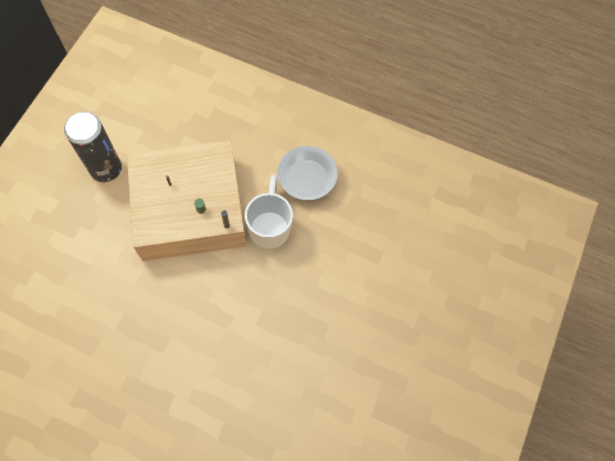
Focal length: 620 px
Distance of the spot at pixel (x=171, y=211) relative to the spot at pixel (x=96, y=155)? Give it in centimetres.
14

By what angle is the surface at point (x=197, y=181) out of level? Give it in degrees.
0

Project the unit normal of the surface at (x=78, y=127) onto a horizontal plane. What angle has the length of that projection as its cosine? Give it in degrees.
90

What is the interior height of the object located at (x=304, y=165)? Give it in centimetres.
2

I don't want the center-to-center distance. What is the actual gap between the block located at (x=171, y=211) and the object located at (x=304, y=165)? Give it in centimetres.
6

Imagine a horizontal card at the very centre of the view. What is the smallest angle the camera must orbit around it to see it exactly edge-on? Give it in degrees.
68

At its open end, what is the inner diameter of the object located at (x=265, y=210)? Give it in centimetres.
6

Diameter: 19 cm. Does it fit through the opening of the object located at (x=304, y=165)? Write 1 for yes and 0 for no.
0

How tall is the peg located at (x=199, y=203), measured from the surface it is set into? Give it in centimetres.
2

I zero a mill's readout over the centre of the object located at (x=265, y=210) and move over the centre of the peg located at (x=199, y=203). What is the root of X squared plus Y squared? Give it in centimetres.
10

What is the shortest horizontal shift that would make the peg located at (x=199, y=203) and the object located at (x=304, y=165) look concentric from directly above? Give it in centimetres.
18

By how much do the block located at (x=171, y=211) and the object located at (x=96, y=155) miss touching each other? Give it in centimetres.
2

